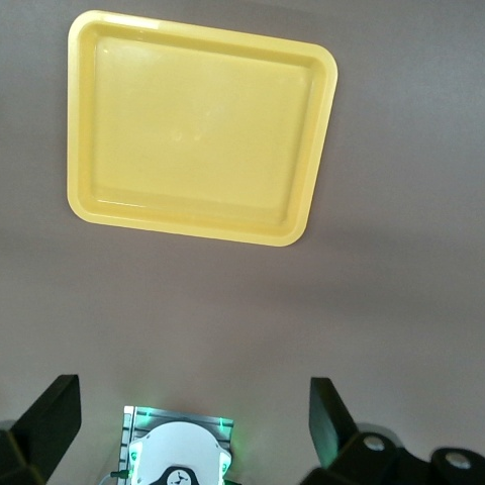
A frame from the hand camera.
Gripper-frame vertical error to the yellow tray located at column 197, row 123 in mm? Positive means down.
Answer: -179
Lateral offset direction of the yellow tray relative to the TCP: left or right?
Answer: left
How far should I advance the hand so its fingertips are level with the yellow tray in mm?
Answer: 389
